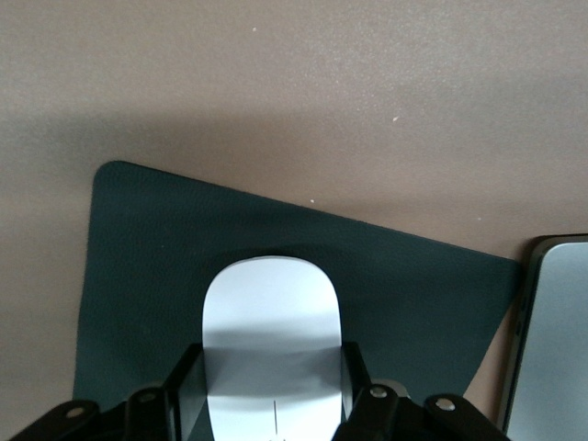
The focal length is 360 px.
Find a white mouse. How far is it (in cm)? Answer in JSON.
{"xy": [272, 340], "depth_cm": 15.1}
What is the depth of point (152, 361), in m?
0.185
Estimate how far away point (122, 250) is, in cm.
16.5
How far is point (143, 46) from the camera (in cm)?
13.8
